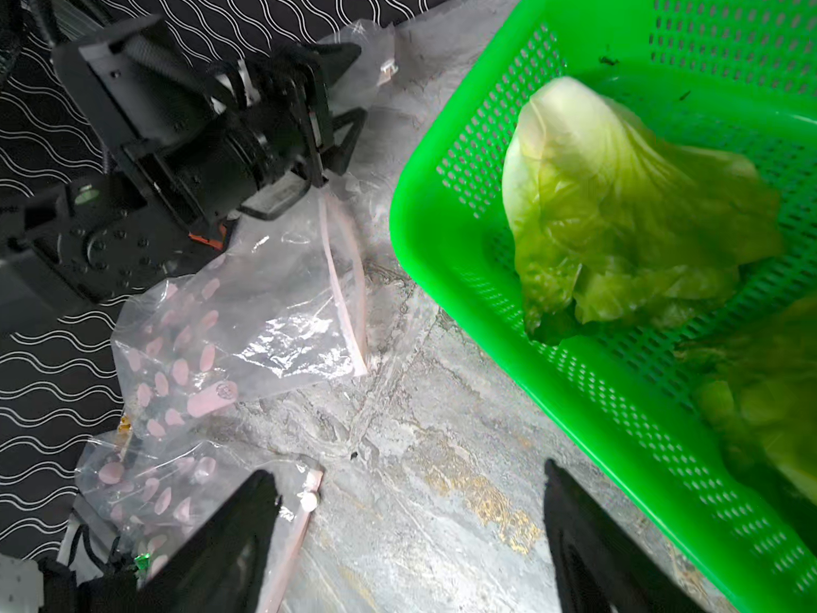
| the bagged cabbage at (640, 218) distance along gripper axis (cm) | 12 |
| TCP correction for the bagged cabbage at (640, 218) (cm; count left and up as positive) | [-12, +3] |
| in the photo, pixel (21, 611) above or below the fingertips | below |
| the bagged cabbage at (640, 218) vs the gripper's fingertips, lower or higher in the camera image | higher |
